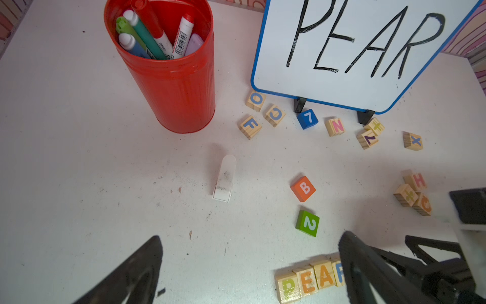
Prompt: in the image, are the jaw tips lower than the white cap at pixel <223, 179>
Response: yes

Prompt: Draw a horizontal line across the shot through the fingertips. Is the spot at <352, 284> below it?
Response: yes

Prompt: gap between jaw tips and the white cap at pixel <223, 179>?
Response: approx 154 mm

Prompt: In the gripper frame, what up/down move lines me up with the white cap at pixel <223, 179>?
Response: down 59 mm

